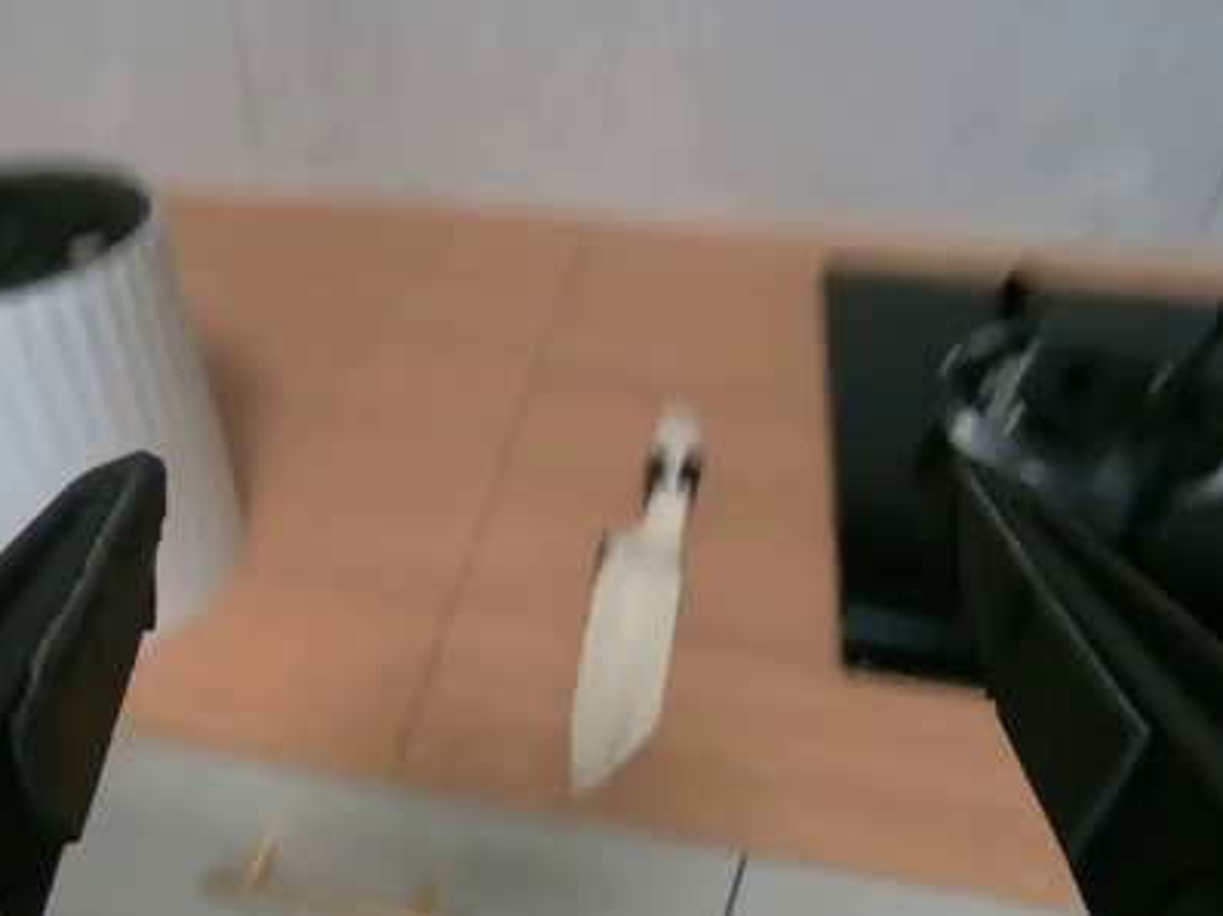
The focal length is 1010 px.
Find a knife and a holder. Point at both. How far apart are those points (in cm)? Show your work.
Knife: at (631, 610), depth ≈ 49.7 cm
Holder: at (26, 364), depth ≈ 38.4 cm
Offset across the image ≈ 27.1 cm
Depth offset = 49.7 - 38.4 = 11.3 cm
Distance = √(offset across the image² + depth offset²) = √(27.1² + 11.3²) = 29.4 cm
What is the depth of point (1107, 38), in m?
0.720
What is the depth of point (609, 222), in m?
0.860
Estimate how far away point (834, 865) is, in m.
0.412
